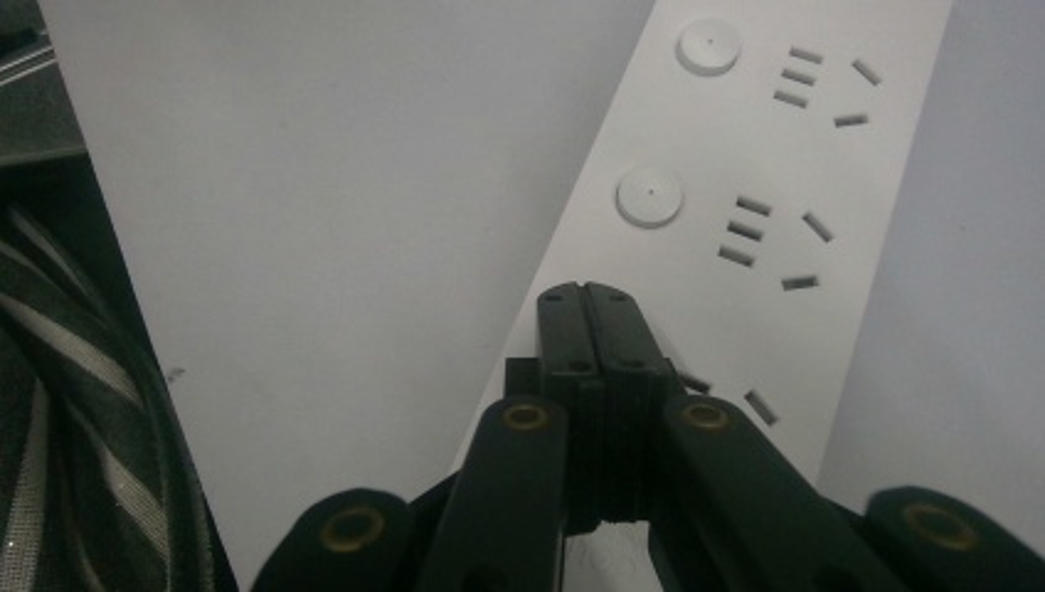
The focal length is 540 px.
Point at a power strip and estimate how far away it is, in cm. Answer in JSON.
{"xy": [728, 215], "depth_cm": 12.0}
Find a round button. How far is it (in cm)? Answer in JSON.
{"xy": [708, 43], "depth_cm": 13.1}
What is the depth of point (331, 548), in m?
0.052
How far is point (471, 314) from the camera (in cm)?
15.0
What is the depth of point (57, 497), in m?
0.176
